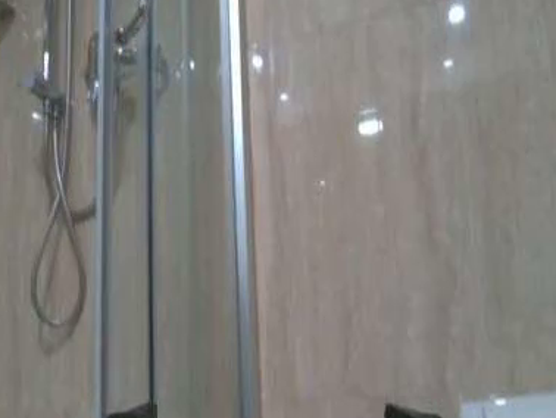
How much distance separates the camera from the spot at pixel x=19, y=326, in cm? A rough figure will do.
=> 115 centimetres
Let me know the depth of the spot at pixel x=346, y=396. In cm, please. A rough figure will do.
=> 97 centimetres
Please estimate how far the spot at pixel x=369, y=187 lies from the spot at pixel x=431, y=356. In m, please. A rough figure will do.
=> 0.29 metres
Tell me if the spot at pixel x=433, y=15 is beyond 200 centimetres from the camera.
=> nope
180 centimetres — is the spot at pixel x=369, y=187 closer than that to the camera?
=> yep
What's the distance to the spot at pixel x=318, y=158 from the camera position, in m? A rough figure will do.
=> 1.07 metres
